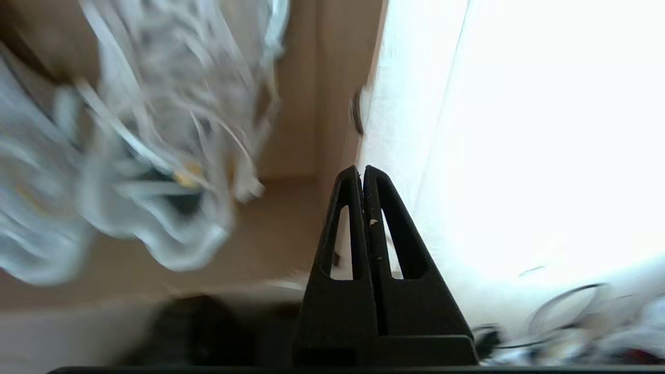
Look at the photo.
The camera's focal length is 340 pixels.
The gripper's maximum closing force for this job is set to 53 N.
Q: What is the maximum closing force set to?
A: 53 N
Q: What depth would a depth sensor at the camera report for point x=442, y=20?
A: Its depth is about 26.5 centimeters.
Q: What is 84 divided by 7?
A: 84 divided by 7 is 12.
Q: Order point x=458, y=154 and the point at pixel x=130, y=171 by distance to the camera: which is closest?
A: The point at pixel x=130, y=171, by the look of it.
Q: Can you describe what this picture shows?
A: A black two-fingered gripper points into the scene, with blurry whitish bundles against a brown surface on the left and a bright white area with a dark cable on the right.
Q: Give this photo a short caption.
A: Black gripper near blurry white bundles
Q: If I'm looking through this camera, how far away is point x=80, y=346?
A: Approximately 52.3 centimeters.
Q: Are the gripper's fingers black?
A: Yes, they're black.
